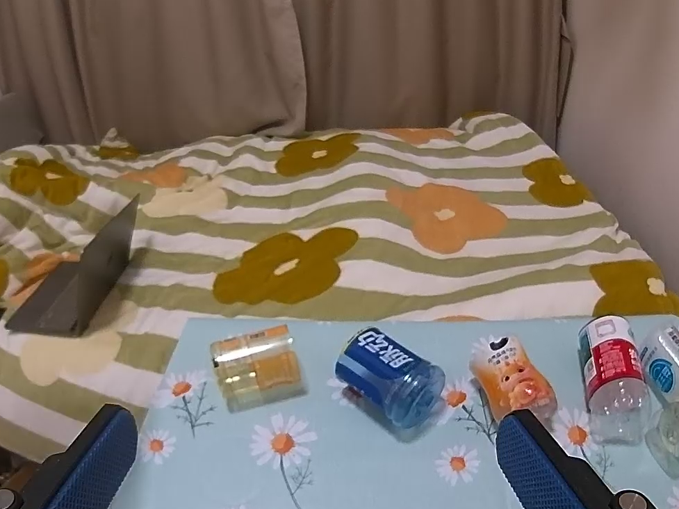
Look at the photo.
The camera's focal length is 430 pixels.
- Scanning the image right to left, which of the yellow cup @ (258, 375) or the red-label cup @ (613, 377) would the arm reach last?
= the yellow cup
- Compared with the left side of the image, does the right side show less or more of the laptop?
= less
- A person stands in front of the camera, facing it. Which of their hands, left or right, is nearer to the blue-white cup @ (672, 361)?
= left
- To keep the red-label cup @ (613, 377) from colliding with the yellow cup @ (258, 375), which sideways direction in the image should it not be moved, right or left?
= left
- Panning a tight window horizontally from the blue cup @ (389, 377) toward the laptop: is that a pan to the right or left?
= left
- If the rule is 'grab the yellow cup @ (258, 375) unless it is closer to the camera than the laptop', should the yellow cup @ (258, 375) be grabbed?
= no
